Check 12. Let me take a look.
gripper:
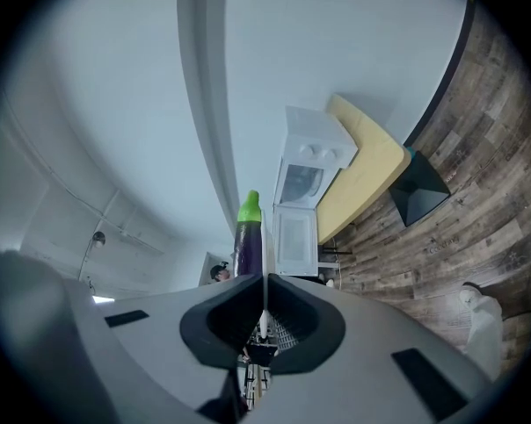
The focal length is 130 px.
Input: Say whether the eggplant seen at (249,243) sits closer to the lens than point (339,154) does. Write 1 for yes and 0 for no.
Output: 1
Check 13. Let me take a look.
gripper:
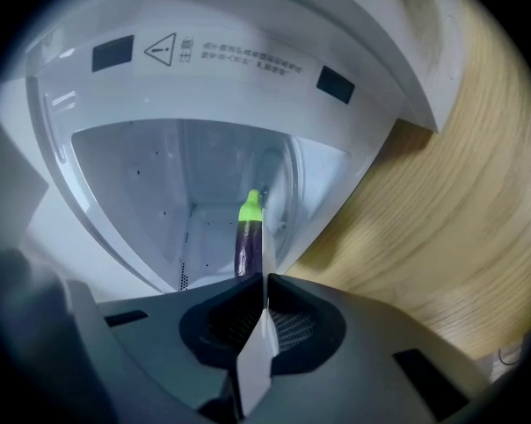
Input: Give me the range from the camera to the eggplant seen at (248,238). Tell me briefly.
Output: Roughly 0.13m.
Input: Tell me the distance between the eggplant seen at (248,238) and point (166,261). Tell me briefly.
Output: Approximately 0.16m.
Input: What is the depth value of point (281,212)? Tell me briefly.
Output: Looks like 0.19m.
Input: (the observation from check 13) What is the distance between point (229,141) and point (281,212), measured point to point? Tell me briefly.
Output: Around 0.21m, point to point.
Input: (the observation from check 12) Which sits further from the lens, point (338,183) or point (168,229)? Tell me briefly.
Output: The more distant is point (168,229).
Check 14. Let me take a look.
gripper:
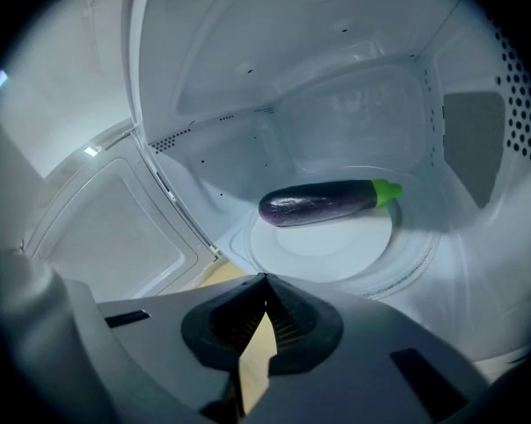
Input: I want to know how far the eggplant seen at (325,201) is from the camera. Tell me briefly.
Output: It's 0.13m away.
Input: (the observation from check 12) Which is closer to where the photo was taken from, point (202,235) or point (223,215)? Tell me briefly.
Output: Pretty sure it's point (223,215).
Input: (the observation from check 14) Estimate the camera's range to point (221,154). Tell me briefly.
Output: Around 0.20m.
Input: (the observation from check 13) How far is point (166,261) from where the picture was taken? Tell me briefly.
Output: Somewhere near 0.18m.
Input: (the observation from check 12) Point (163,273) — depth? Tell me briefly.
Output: Depth: 2.24m.
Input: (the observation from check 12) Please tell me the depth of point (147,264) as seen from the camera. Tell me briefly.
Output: Its depth is about 2.20m.
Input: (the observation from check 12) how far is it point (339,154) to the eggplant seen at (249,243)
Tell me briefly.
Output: It comes to 0.43m.
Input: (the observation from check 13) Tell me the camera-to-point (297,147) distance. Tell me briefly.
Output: Close to 0.14m.
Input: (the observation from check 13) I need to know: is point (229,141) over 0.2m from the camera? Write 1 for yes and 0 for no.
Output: 1
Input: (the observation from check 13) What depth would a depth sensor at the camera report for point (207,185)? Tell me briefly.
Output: Looks like 0.34m.
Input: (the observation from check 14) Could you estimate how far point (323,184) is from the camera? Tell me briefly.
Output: Roughly 0.13m.
